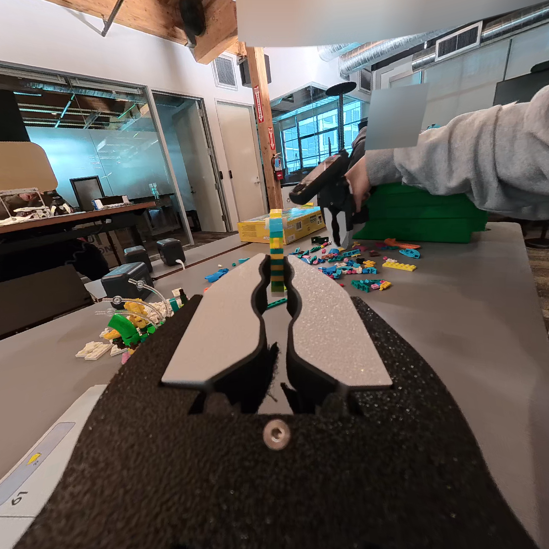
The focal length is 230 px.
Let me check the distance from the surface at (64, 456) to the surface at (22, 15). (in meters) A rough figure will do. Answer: Approximately 4.46 m
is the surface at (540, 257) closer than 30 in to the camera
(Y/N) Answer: N
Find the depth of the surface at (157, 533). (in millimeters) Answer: Approximately 37 mm
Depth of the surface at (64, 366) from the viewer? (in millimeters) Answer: Approximately 268 mm
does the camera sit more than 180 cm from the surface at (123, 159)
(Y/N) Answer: Y
